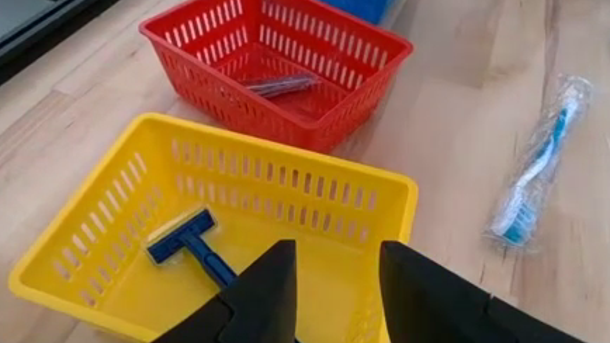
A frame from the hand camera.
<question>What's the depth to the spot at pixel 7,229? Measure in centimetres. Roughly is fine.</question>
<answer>26 centimetres, roughly.</answer>
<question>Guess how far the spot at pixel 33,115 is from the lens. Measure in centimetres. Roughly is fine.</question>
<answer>The camera is 32 centimetres from the spot at pixel 33,115.</answer>
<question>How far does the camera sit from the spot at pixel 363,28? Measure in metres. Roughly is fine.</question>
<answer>About 0.32 metres.</answer>
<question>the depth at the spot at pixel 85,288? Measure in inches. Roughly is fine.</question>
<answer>Depth: 8 inches.</answer>
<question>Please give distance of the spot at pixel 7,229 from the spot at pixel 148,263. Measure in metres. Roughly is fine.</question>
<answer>Estimated: 0.09 metres.</answer>
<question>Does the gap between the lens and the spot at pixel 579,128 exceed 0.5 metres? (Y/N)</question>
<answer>N</answer>
